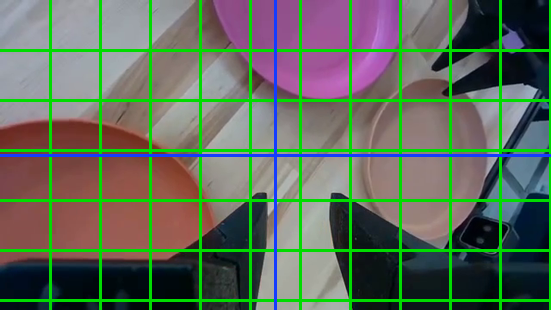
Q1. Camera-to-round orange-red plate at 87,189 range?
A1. Roughly 214 millimetres

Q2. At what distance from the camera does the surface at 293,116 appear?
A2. Roughly 277 millimetres

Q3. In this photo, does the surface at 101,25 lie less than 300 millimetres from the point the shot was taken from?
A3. Yep

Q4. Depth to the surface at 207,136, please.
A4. Roughly 248 millimetres

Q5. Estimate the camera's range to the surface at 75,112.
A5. Roughly 212 millimetres

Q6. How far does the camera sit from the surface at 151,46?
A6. Roughly 229 millimetres

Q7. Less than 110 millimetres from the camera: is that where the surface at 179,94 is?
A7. Nope

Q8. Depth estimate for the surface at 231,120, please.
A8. Roughly 256 millimetres

